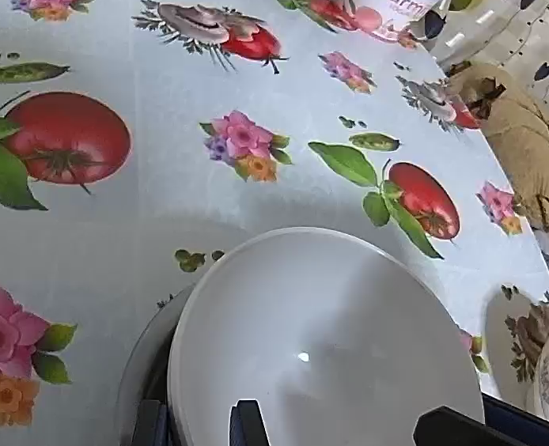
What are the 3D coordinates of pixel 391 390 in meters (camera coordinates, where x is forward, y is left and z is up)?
(0.173, -0.046, -0.061)

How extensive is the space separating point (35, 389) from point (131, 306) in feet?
0.176

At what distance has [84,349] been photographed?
17.3 cm

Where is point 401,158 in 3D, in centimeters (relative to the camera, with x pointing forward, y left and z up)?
(35.8, -9.6, 5.0)

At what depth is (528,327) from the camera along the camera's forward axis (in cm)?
32.4

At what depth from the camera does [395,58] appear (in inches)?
18.88

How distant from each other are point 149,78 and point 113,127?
2.10 inches

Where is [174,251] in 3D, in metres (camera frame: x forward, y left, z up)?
(0.218, 0.045, -0.013)

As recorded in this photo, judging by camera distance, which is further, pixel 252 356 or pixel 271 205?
pixel 271 205

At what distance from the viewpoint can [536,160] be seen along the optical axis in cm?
62.2

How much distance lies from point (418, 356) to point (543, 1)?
0.756 metres

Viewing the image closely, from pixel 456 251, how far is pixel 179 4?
0.275m

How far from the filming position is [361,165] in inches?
12.82

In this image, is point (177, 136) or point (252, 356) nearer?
point (252, 356)

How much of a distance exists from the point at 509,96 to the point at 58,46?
62.8cm

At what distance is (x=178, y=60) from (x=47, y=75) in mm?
90

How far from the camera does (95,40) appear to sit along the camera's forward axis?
282mm

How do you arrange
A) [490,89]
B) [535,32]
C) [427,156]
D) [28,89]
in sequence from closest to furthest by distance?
1. [28,89]
2. [427,156]
3. [490,89]
4. [535,32]

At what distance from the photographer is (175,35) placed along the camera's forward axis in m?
0.322

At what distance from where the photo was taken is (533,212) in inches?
25.10

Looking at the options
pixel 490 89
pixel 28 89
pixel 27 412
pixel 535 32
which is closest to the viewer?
pixel 27 412

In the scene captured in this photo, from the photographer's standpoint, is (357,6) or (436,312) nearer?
(436,312)

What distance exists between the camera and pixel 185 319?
12.1 centimetres
